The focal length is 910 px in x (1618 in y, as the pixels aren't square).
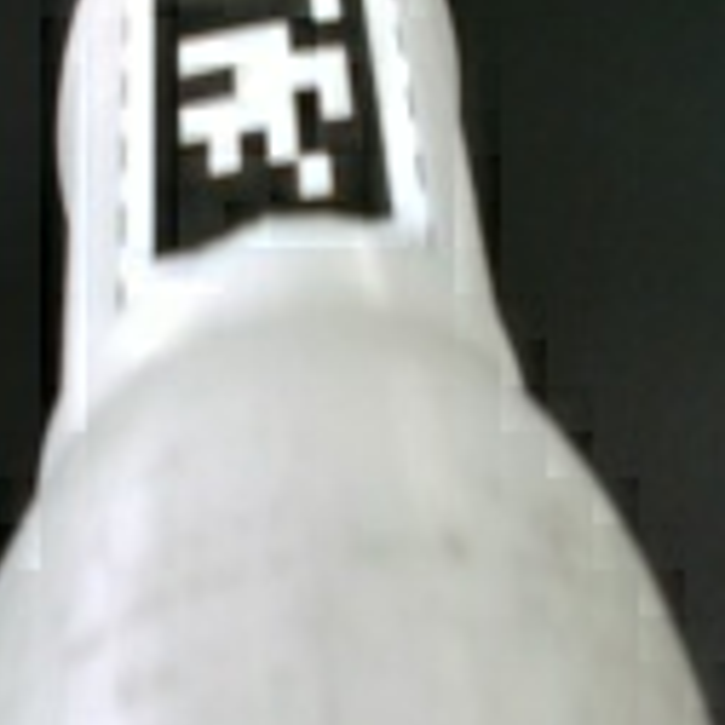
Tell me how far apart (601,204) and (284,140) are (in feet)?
0.24

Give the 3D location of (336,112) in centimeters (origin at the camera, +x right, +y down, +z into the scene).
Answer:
(-0.2, -1.2, 7.9)

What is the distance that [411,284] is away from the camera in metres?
0.06

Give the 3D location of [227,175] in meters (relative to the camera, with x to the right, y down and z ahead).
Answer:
(-0.011, -0.009, 0.076)

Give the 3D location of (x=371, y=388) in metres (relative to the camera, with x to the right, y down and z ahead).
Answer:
(0.001, 0.001, 0.057)

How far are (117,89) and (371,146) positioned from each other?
24 mm

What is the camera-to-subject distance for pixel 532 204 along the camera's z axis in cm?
13.6

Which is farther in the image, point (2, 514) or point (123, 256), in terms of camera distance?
point (2, 514)

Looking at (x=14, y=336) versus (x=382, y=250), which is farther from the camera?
(x=14, y=336)

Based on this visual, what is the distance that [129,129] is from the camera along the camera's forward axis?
0.08m

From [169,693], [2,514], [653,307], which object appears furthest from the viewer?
[653,307]

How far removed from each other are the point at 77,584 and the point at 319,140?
3.4 cm

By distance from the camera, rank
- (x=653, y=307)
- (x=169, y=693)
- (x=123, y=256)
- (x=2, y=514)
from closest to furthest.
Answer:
1. (x=169, y=693)
2. (x=123, y=256)
3. (x=2, y=514)
4. (x=653, y=307)

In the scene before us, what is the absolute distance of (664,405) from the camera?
130mm

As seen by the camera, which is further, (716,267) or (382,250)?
(716,267)

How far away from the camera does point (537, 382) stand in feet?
0.42

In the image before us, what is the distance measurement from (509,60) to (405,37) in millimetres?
64

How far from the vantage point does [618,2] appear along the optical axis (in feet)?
0.50

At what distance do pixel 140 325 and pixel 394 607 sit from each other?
0.02 metres

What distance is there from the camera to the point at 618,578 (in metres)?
0.05

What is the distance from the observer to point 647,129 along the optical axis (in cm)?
14.5

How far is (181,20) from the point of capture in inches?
3.26
